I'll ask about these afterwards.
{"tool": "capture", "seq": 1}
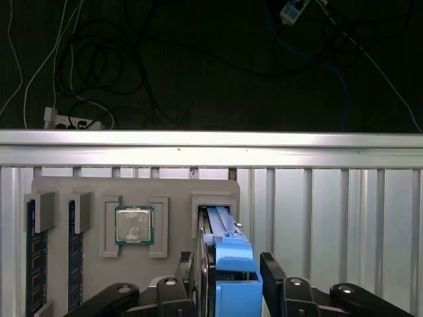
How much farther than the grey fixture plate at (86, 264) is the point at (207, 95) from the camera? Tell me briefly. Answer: 84.3 centimetres more distance.
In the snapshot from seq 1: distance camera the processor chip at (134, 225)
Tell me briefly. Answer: 24.8 centimetres.
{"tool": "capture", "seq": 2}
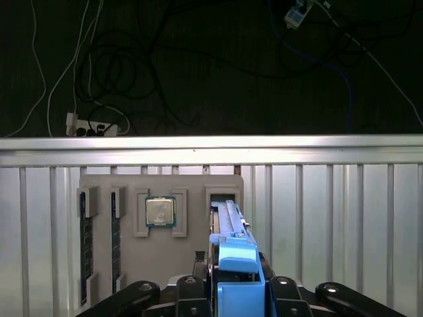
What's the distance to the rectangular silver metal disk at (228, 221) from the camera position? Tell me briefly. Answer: Its depth is about 19.1 centimetres.
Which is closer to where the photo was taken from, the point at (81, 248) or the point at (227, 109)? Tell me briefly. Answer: The point at (81, 248) is nearer the lens.
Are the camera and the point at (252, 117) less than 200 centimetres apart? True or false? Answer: True
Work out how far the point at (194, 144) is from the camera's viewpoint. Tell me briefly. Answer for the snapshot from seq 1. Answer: 27.0 centimetres from the camera.
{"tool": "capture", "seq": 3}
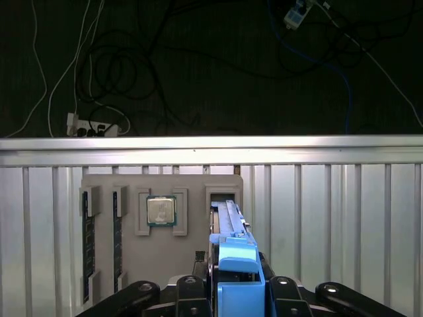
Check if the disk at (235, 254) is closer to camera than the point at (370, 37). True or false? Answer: True
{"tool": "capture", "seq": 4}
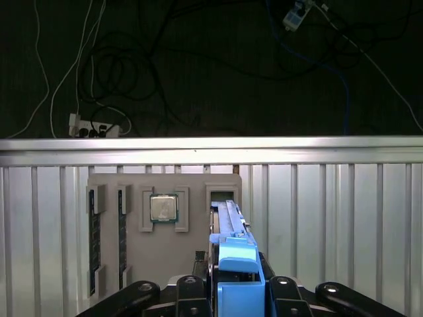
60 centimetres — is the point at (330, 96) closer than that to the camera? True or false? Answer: False
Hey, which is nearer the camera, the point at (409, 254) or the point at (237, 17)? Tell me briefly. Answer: It's the point at (409, 254).
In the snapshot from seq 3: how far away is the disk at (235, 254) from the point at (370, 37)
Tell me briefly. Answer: They're about 140.0 centimetres apart.
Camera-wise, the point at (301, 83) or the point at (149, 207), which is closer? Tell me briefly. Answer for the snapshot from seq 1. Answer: That's the point at (149, 207).
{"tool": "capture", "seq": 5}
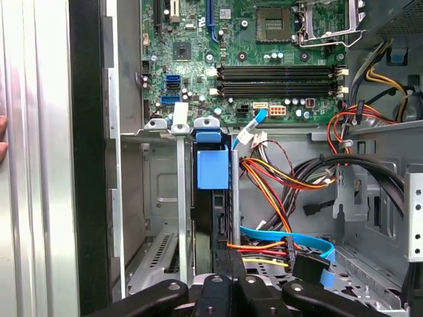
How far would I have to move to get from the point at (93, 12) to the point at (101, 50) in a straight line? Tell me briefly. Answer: About 2.2 centimetres apart.
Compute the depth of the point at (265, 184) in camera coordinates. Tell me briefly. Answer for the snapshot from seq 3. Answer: The camera is 34.3 centimetres from the point at (265, 184).
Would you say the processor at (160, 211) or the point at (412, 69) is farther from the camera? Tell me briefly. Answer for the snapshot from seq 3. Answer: Farther: the point at (412, 69)
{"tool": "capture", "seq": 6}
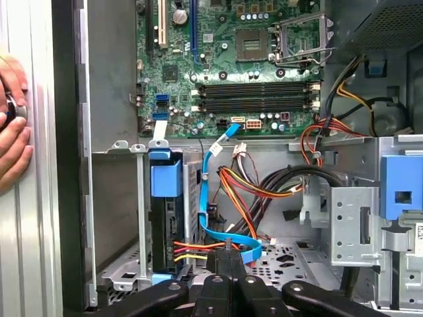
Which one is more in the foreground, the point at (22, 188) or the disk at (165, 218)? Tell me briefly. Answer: It's the disk at (165, 218).
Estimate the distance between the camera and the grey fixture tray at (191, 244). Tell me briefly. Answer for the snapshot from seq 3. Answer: Estimated at 33.4 centimetres.
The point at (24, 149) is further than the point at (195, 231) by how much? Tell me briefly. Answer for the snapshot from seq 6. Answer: By about 13.5 centimetres.
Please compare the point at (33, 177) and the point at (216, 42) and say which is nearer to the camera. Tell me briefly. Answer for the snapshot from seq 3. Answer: Should be the point at (33, 177).
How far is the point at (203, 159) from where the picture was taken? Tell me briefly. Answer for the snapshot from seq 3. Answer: 34.2 centimetres.
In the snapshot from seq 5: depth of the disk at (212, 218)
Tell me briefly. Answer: That's 18.4 centimetres.
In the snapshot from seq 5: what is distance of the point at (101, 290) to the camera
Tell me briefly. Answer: About 16.4 centimetres.
